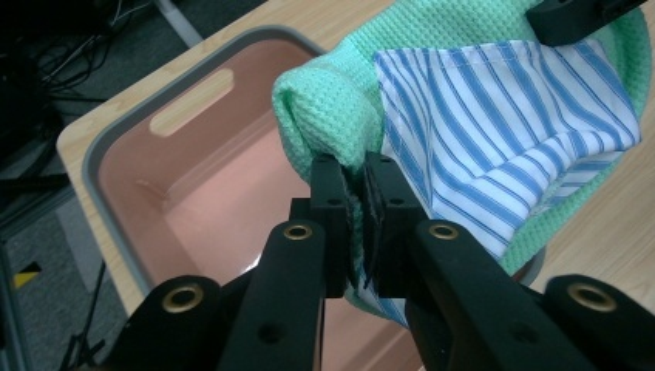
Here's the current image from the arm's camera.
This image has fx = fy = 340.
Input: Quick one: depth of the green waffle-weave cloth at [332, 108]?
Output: approx. 101 mm
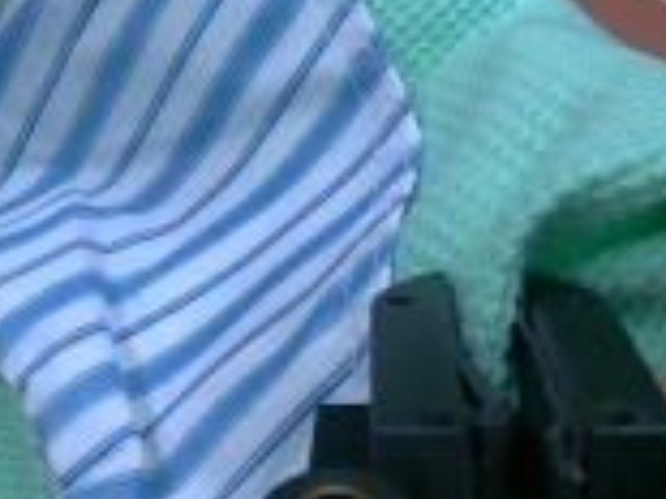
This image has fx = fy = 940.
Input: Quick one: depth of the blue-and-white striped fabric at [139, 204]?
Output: approx. 147 mm
